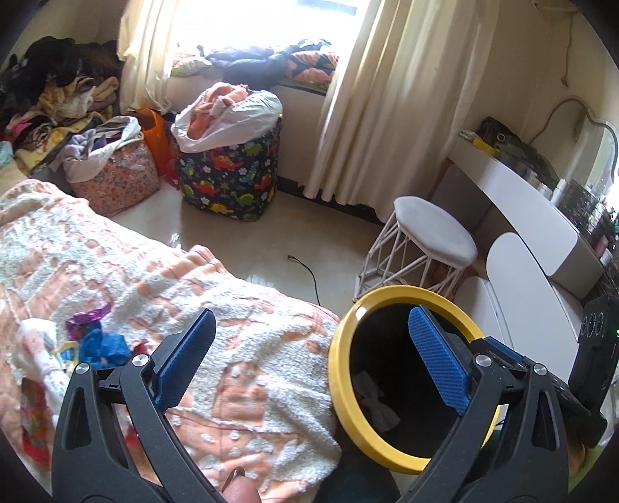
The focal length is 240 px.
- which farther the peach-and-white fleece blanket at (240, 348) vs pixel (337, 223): Pixel (337, 223).
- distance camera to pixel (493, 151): 0.820 m.
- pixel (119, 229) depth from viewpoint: 0.295 m.
